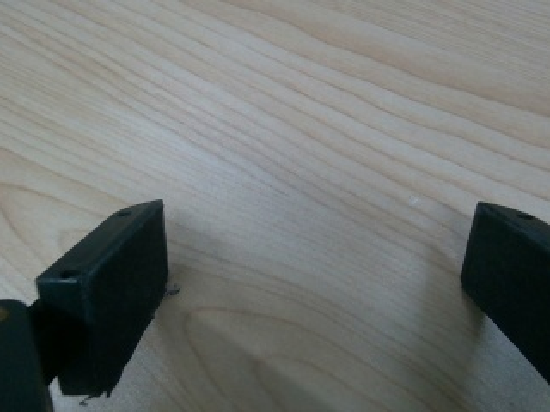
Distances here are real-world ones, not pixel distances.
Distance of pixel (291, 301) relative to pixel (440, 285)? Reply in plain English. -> 42 mm or so.
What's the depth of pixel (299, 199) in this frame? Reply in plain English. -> The camera is 118 mm from pixel (299, 199).
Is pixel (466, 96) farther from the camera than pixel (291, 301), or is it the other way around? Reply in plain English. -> Pixel (466, 96) sits farther back.
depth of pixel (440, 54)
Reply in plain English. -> I'd estimate 143 mm.
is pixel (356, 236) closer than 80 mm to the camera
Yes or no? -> No
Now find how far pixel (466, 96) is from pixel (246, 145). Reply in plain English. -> That's roughly 81 mm.
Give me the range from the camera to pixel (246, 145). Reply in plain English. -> Approximately 127 mm.
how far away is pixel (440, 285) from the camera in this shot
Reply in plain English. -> The camera is 105 mm from pixel (440, 285).
